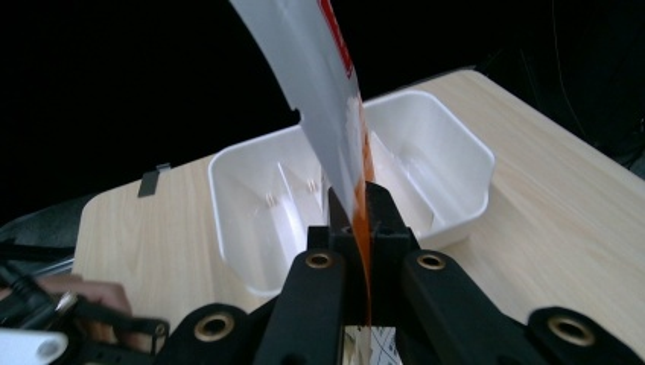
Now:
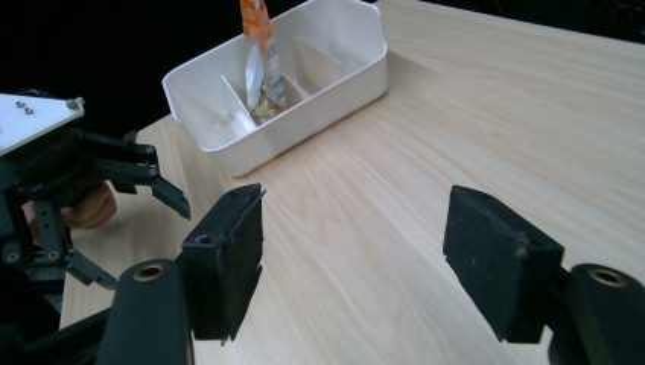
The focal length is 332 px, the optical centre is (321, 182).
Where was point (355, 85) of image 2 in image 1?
[440, 237]
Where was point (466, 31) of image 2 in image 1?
[565, 165]
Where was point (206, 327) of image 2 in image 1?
on the gripper
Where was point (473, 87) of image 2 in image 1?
[576, 267]
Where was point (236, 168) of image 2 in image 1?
hidden
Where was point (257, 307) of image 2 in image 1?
out of view
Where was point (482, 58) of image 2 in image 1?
[587, 221]
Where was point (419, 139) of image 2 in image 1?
hidden
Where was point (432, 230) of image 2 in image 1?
out of view
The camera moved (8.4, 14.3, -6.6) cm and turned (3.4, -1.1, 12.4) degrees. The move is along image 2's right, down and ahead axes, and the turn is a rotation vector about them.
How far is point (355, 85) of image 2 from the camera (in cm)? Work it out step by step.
Match in image 1: (440, 237)
Lens distortion: small
With the camera's turn undone = (440, 237) rotated by (-3.4, 1.1, -12.4) degrees = (460, 230)
Disparity in y = 230 - 85 = 145 px
Pixels from centre = 230 - 182 = 48 px
Depth = (focal length * move down - pixels from centre * move ahead) / disparity = (332 * 14.3 - 48 * (-6.6)) / 145 = (4747.6 - (-316.8)) / 145 = 5064.4 / 145 = 34.9 cm
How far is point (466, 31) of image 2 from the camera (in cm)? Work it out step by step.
Match in image 1: (565, 165)
Lens distortion: small
With the camera's turn undone = (565, 165) rotated by (-3.4, 1.1, -12.4) degrees = (566, 131)
Disparity in x = 566 - 466 = 100 px
Pixels from centre = 566 - 321 = 245 px
Depth = (focal length * move right - pixels from centre * move ahead) / disparity = (332 * 8.4 - 245 * (-6.6)) / 100 = (2788.8 - (-1617)) / 100 = 4405.8 / 100 = 44.1 cm
